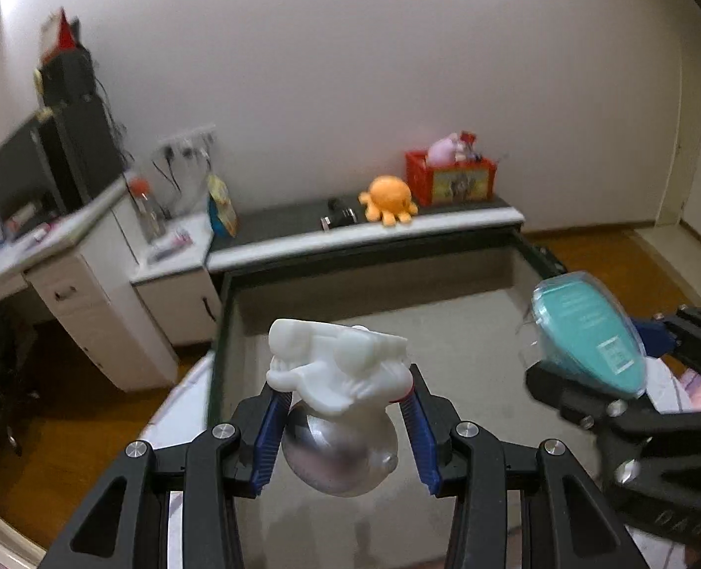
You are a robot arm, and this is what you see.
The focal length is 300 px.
The estimated depth of the red toy crate at [450, 179] from the camera is 104.3 cm.
In this image, the depth of the spray bottle at [339, 378] is roughly 8.5 cm.
Relative to the camera, the big shallow box at [473, 324] sits at a depth of 25.4 cm.
Seen from the camera, the spot at pixel [104, 298] lies at a depth of 68.9 cm.
When the spot at pixel [426, 140] and the spot at pixel [260, 353] are compared by camera distance, the farther is the spot at pixel [426, 140].
